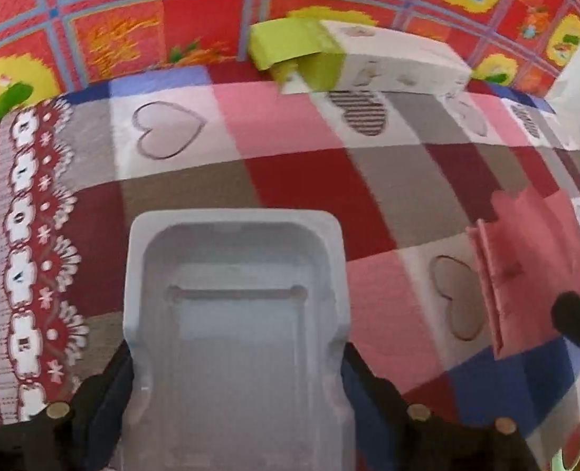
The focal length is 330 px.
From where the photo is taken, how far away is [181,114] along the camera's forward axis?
8.02 inches

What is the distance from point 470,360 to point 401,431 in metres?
0.133

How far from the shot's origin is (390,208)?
0.204m

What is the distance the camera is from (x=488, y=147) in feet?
0.895

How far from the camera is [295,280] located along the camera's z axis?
12.9cm

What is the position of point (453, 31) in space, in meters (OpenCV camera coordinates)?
(0.195, -0.230, 0.279)

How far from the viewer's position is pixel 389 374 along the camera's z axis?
154 mm

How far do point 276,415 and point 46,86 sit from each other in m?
0.276

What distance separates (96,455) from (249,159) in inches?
6.90

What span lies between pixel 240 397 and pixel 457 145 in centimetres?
26.8

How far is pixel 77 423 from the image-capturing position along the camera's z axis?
57 mm

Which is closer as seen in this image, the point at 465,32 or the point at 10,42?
the point at 10,42

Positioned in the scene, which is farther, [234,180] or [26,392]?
[234,180]

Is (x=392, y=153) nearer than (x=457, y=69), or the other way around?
(x=392, y=153)

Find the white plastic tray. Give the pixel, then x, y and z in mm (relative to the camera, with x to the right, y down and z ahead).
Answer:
(239, 365), at (-18, 48, 112)

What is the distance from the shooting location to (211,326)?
0.116 m

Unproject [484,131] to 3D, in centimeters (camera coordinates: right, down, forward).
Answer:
(21.0, -11.1, 28.6)

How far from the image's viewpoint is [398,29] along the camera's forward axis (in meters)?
0.264
